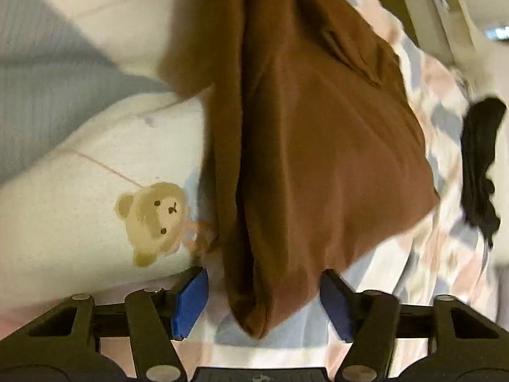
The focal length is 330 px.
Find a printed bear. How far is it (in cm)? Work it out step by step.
Location: (155, 221)
Opposite edges: (144, 187), (169, 255)
Size in the image = √((169 − 144)² + (255 − 187)²) = 72 px
Physical size ≈ 3.0 cm
Distance from the camera = focal length × physical size ÷ size in the image = 330 × 3.0 ÷ 72 = 13.8 cm
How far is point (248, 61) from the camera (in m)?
0.158
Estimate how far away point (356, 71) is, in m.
0.280
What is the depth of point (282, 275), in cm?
14.9
